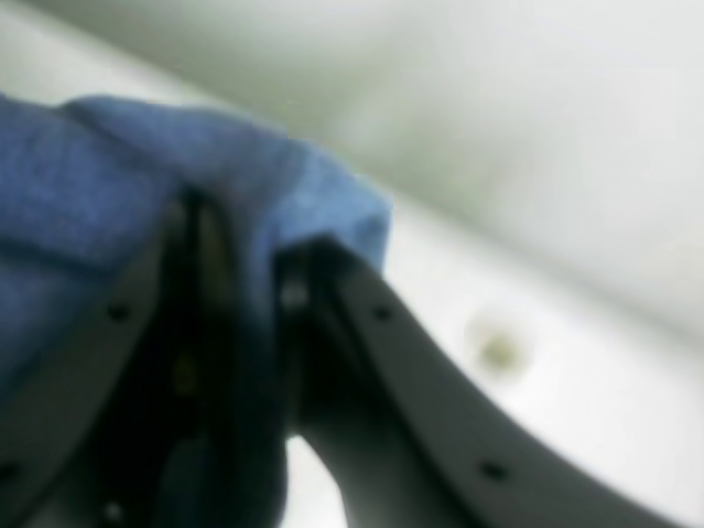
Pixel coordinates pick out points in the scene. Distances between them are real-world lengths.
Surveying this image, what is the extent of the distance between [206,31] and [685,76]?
394mm

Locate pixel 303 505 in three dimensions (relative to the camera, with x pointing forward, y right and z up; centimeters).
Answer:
(46.0, -3.9, -18.2)

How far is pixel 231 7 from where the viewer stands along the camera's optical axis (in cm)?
53.2

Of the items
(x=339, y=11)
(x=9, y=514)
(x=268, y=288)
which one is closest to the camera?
(x=9, y=514)

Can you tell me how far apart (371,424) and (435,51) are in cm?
47.6

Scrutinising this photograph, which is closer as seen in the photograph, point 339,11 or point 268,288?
point 268,288

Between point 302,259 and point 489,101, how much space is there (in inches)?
18.30

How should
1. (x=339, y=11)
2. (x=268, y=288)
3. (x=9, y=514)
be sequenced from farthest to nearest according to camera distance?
(x=339, y=11) → (x=268, y=288) → (x=9, y=514)

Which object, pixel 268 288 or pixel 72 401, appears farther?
pixel 268 288

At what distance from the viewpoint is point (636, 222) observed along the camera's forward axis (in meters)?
0.571

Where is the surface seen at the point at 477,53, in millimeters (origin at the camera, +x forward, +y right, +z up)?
(496, 96, 167)

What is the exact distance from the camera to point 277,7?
519 millimetres

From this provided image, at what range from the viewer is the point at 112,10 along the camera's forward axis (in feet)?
1.890

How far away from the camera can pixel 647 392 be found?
62.1 cm

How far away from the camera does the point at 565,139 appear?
531mm

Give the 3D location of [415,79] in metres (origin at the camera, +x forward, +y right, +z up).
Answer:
(0.533, 0.052, 0.159)

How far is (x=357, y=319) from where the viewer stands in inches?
3.29

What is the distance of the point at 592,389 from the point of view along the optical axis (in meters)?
0.601

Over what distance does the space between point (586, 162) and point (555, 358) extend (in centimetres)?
18.3

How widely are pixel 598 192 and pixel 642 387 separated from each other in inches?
7.84

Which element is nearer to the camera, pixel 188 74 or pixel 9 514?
pixel 9 514

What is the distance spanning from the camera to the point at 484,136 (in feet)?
1.811
